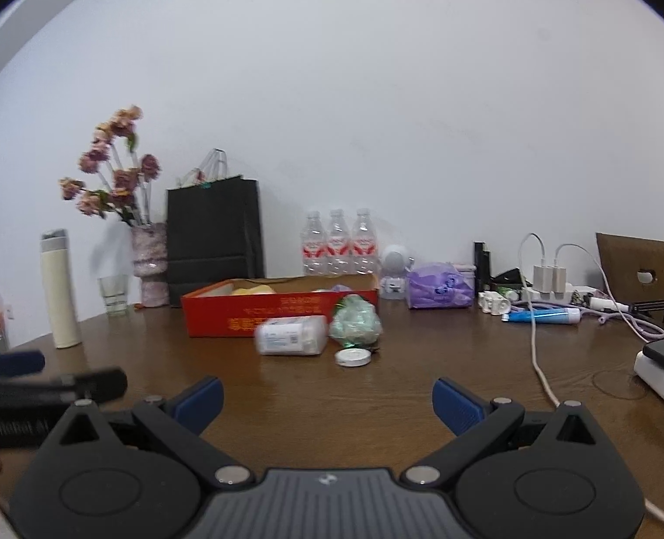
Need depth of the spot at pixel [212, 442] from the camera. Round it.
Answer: 22 centimeters
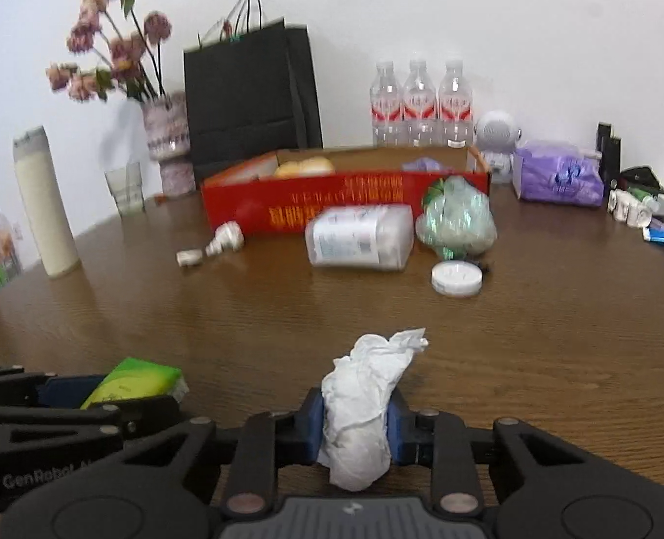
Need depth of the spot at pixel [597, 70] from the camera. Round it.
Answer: 47 centimeters
